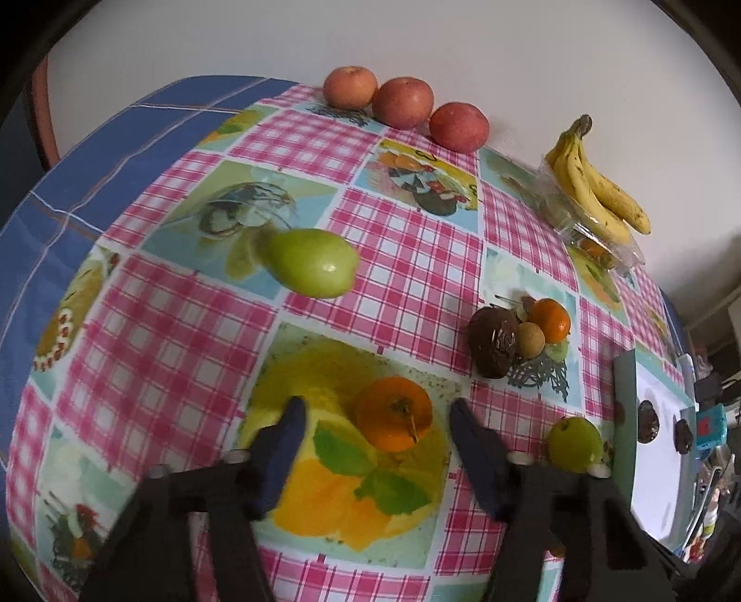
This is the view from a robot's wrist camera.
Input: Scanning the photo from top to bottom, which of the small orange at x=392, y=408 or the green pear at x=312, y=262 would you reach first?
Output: the green pear
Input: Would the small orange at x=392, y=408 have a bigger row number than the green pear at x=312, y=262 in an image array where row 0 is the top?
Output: yes
